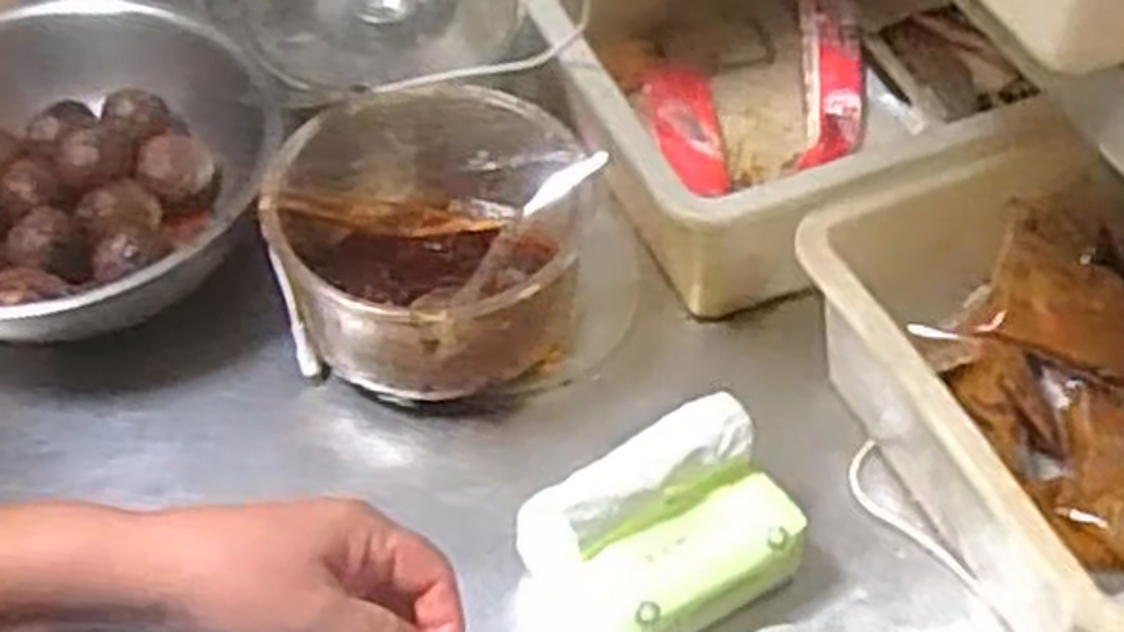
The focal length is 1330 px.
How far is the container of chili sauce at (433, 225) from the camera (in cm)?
76.6
